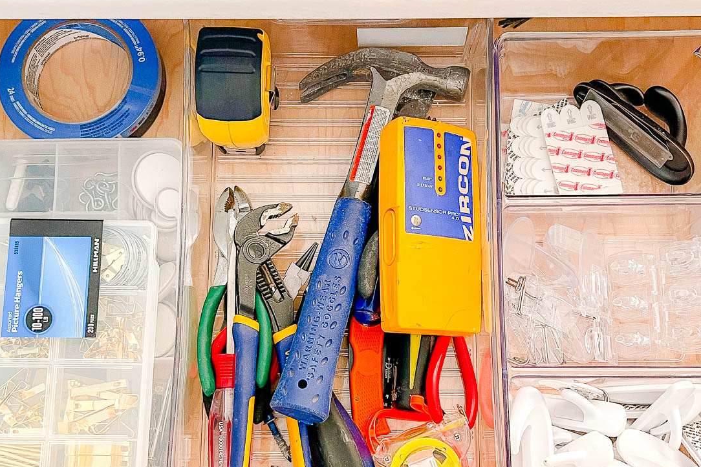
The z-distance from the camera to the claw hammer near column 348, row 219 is 576 mm.
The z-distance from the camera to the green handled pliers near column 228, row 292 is 579 mm.
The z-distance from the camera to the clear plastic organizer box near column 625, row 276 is 622 mm.
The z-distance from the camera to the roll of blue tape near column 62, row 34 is 611 mm.
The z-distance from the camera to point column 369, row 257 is 579 mm.
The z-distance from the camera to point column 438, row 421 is 588 mm.
